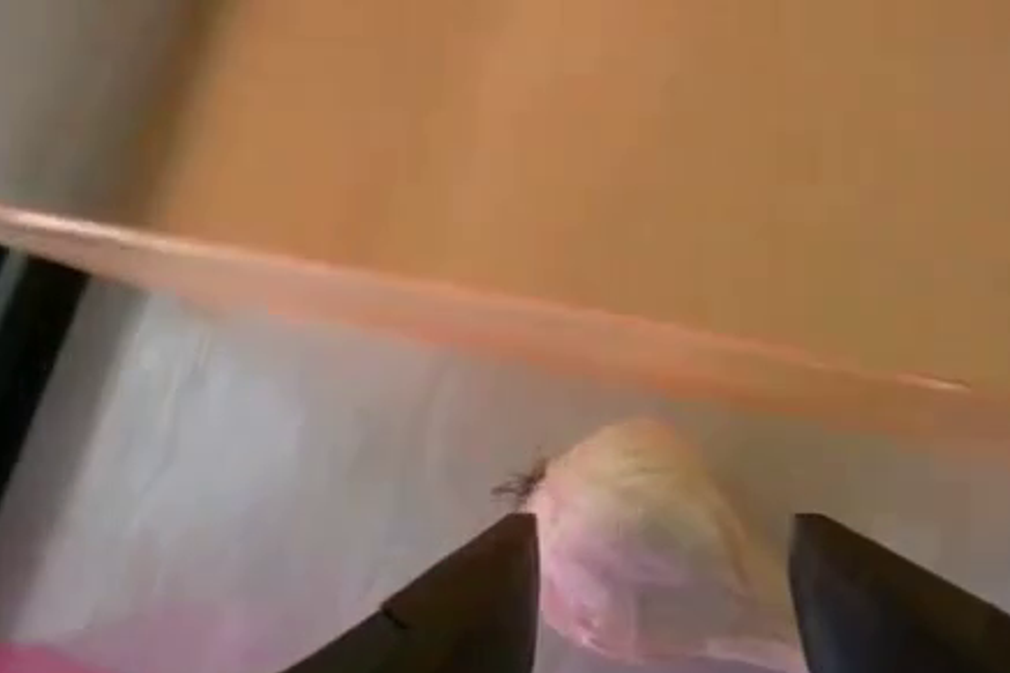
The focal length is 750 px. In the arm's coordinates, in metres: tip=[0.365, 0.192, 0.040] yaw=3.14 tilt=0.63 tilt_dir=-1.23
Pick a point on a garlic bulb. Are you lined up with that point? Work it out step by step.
Garlic bulb: pixel (641, 544)
Going straight down, the gripper lands at: (696, 562)
Gap right in the image: about -0.009 m
Gap up in the image: about 0.003 m
Image right, in the arm's axes = (cos(yaw), sin(yaw)) = (cos(3.14), sin(3.14)) = (-1.000, 0.002)
Image up, in the arm's axes = (-sin(yaw), cos(yaw)) = (-0.002, -1.000)
Move = gap right * image right + gap up * image up = -0.009 * (-1.000, 0.002) + 0.003 * (-0.002, -1.000) = (0.009, -0.003) m
Goal = tip + move = (0.365, 0.192) + (0.009, -0.003) = (0.374, 0.189) m
Length of the move = sqrt(0.009^2 + (-0.003)^2) = 0.009 m
Lined up (within 0.02 m)? 0.009 < 0.02, so yes
